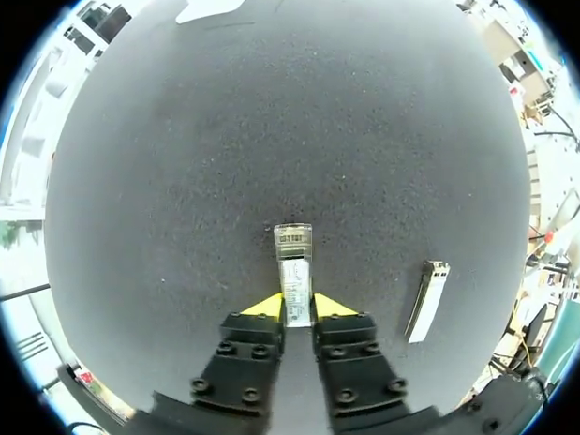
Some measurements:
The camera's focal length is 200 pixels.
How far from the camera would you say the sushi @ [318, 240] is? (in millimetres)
no sushi in this image
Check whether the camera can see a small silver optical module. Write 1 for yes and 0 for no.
1
